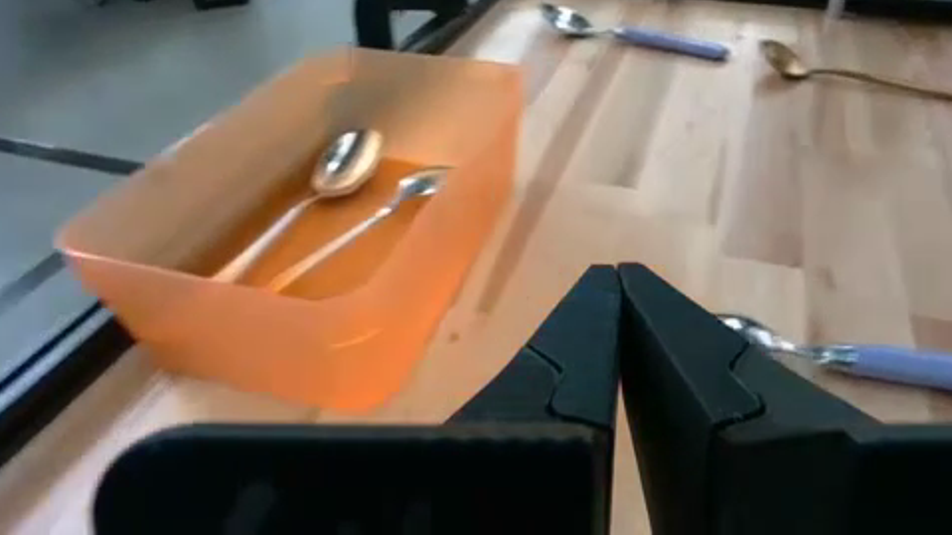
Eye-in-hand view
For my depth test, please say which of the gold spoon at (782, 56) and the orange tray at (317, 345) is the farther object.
The gold spoon is deeper.

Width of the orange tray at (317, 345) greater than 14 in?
No

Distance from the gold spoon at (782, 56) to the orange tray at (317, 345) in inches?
They're about 15.5 in apart.

